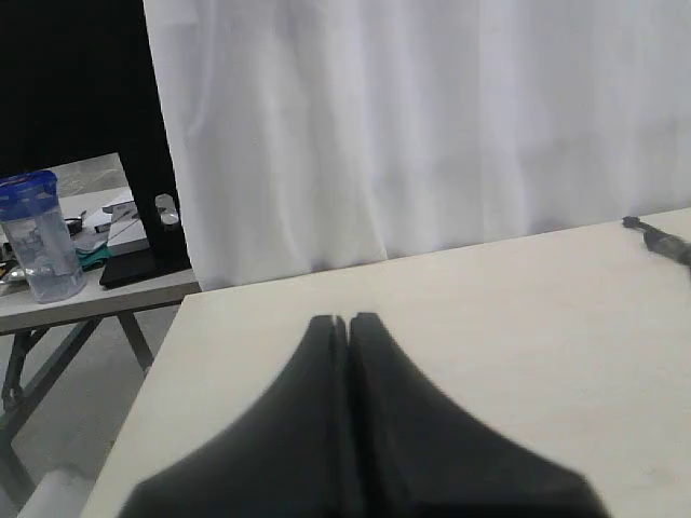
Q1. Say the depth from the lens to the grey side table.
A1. It's 76.5 centimeters away.

